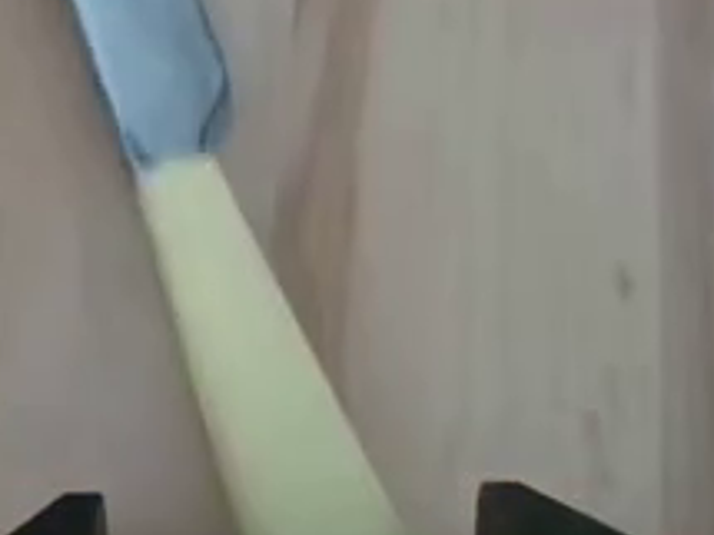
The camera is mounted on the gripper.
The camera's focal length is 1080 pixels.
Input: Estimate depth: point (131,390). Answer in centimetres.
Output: 12.6
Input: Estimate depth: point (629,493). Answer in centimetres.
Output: 13.3
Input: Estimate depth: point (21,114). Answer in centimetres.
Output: 13.5
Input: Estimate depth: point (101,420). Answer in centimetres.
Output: 12.4
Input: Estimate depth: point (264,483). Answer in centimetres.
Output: 12.3
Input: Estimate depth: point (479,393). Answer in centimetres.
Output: 13.4
